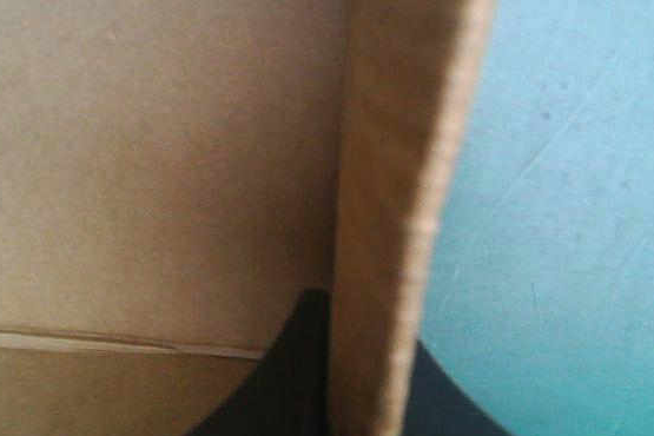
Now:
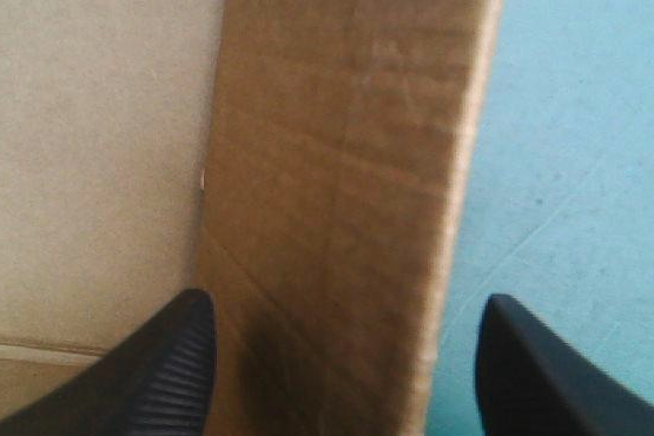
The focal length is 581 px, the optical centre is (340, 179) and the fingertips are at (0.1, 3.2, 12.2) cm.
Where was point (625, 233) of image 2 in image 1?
[645, 140]
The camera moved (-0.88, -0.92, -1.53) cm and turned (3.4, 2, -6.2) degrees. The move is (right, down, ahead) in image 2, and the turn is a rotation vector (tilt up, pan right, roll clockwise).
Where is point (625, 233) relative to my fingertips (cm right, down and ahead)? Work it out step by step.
In image 1: (645, 140)
Lens distortion: small
With the camera's turn undone = (645, 140) rotated by (-3.4, -2, 6.2) degrees = (620, 206)
Parallax in y = 206 - 233 = -27 px
Pixels from centre = 206 - 179 = 27 px
Depth = (focal length × move down - pixels from centre × move ahead) / parallax = (581 × (-0.92) - 27 × (-1.53)) / (-27) = (-534.52 - (-41.31)) / (-27) = -493.21 / (-27) = 18.3 cm
Right of the camera = (x - centre x) × depth / focal length = (625 - 340) × 18.3 / 581 = 9.0 cm
Down from the camera = (y - centre y) × depth / focal length = (233 - 179) × 18.3 / 581 = 1.7 cm
From the fingertips = (right, down, depth) - fingertips = (9.0, 1.7, 18.3) - (0.1, 3.2, 12.2) = (8.9, -1.5, 6.1) cm
Is that point where the fingertips would close? no
